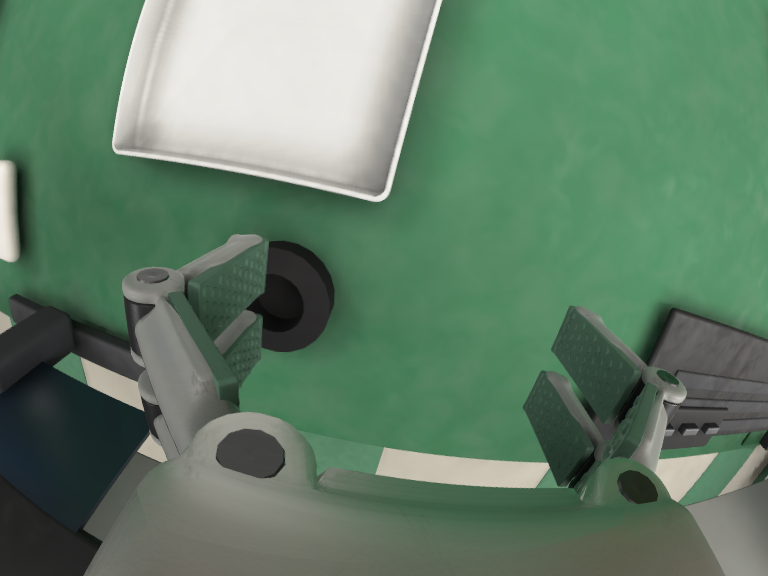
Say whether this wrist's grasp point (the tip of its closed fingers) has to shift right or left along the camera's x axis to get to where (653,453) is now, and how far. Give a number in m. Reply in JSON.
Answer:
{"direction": "right", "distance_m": 0.046}

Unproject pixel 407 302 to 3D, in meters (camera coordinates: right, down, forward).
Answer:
(0.020, 0.012, 0.291)

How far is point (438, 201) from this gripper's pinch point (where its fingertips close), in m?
0.161

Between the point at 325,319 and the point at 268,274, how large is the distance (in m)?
0.065

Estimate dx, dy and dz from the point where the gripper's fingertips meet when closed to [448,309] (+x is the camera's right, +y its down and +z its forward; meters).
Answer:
(0.044, 0.001, 0.164)

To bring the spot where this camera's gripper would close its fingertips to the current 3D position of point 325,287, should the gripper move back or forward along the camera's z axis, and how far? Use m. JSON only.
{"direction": "forward", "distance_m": 0.133}

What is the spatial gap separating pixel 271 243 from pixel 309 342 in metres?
0.085

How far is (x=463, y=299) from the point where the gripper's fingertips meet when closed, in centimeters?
17.0

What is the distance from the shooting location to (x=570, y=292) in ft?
0.927

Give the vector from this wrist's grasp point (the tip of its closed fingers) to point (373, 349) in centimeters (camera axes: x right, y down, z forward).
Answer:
(-2.0, 3.7, 18.0)

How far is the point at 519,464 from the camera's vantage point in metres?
1.400

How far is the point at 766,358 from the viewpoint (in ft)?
0.924

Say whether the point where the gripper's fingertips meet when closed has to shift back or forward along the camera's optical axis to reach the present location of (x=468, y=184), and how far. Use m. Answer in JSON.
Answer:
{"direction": "forward", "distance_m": 0.128}

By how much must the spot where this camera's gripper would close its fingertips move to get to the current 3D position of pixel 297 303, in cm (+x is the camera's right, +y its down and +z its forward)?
(-8.4, -0.4, 16.4)

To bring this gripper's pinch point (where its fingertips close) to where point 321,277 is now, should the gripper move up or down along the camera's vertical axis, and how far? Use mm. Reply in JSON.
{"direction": "up", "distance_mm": 25}

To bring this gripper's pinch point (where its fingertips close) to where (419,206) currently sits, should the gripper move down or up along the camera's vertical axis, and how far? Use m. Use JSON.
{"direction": "up", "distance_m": 0.080}

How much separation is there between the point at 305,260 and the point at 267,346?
0.277ft

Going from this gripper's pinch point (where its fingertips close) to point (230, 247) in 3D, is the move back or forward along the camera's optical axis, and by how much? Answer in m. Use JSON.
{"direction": "back", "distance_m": 0.029}

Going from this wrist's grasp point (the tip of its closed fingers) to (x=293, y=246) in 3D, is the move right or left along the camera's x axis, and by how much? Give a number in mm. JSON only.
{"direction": "left", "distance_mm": 80}

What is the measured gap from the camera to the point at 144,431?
21.9cm
